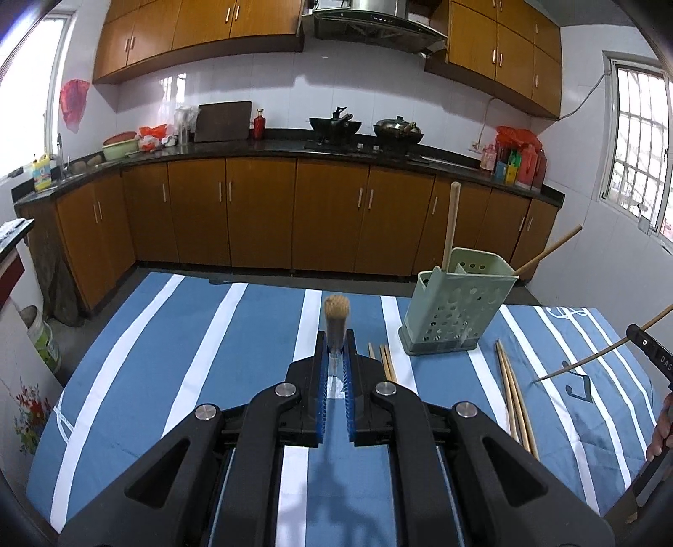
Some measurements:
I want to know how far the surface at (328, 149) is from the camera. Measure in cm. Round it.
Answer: 133 cm
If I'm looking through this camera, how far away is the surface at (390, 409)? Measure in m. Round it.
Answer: 0.07 m
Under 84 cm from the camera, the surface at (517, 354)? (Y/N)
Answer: Y
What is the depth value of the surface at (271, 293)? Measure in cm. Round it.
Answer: 43 cm
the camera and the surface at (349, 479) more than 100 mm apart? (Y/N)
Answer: Y
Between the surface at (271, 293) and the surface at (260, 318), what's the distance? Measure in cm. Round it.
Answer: 6 cm
